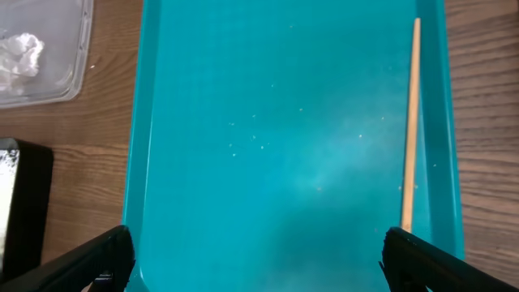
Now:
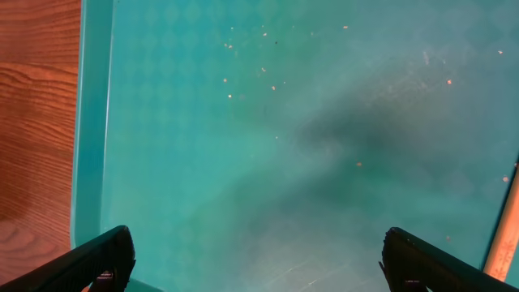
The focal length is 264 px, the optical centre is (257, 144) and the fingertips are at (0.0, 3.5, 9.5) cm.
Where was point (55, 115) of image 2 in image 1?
[104, 179]
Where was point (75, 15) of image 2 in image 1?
[123, 110]
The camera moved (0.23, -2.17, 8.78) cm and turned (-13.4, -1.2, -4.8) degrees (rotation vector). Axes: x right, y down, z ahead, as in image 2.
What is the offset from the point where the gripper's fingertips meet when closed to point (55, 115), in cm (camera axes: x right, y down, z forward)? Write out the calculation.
In image 1: (104, 179)
Lens distortion: small
Corrected for the turn = (104, 179) rotated by (13.4, 1.2, 4.8) degrees = (111, 104)
Parallax in x = 111 - 55 = 56 px
Pixels from centre = 111 - 257 = -146 px
Depth = (focal length × move right - pixels from centre × move ahead) / parallax = (264 × 0.23 - (-146) × 8.78) / 56 = (60.72 - (-1281.88)) / 56 = 1342.6 / 56 = 24.0 cm
Right of the camera ≈ -18.6 cm
Down from the camera ≈ -2.7 cm
Offset = (right, down, depth) - fingertips = (-18.6, -2.7, 24.0) - (0.0, 3.5, 9.5) = (-18.6, -6.2, 14.5) cm
Between the fingers? no
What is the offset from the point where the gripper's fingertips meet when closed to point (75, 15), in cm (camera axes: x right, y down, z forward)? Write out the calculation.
In image 1: (123, 110)
Lens distortion: small
Corrected for the turn = (123, 110) rotated by (13.4, 1.2, 4.8) degrees = (128, 33)
Parallax in x = 128 - 75 = 53 px
Pixels from centre = 128 - 257 = -129 px
Depth = (focal length × move right - pixels from centre × move ahead) / parallax = (264 × 0.23 - (-129) × 8.78) / 53 = (60.72 - (-1132.62)) / 53 = 1193.34 / 53 = 22.5 cm
Right of the camera ≈ -15.7 cm
Down from the camera ≈ -11.2 cm
Offset = (right, down, depth) - fingertips = (-15.7, -11.2, 22.5) - (0.0, 3.5, 9.5) = (-15.7, -14.7, 13.0) cm
Between the fingers? no
